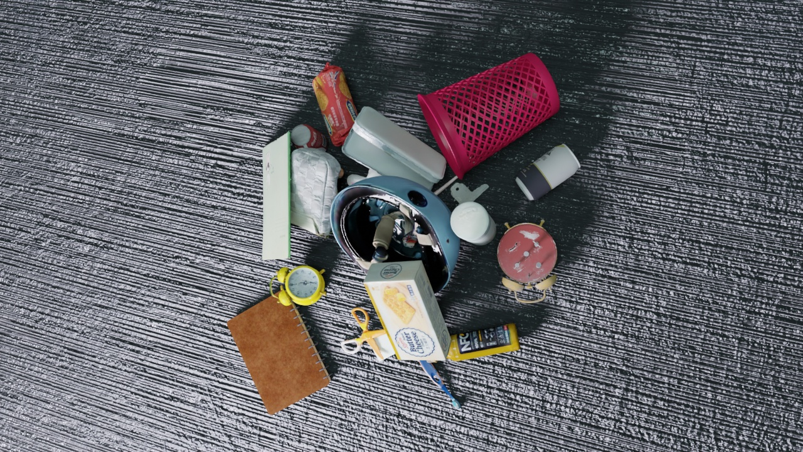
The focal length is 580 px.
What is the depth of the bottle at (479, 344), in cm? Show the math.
Endpoints: (449, 349), (518, 336)
True size: about 13.9 cm
Size in the image = sqrt((518 - 449)^2 + (349 - 336)^2) = 70 px
Depth = focal length * true size / size in the image = 580 * 13.9 / 70 = 115.2 cm
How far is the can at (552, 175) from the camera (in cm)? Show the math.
Endpoints: (521, 190), (573, 153)
True size: about 12.5 cm
Size in the image = sqrt((573 - 521)^2 + (190 - 153)^2) = 64 px
Depth = focal length * true size / size in the image = 580 * 12.5 / 64 = 113.3 cm
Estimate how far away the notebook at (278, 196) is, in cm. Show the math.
Endpoints: (277, 138), (276, 259)
True size: about 25.4 cm
Size in the image = sqrt((277 - 276)^2 + (259 - 138)^2) = 121 px
Depth = focal length * true size / size in the image = 580 * 25.4 / 121 = 121.8 cm
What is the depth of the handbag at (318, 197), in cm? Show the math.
Endpoints: (319, 148), (319, 236)
True size: about 18.1 cm
Size in the image = 236 - 148 = 88 px
Depth = focal length * true size / size in the image = 580 * 18.1 / 88 = 119.3 cm
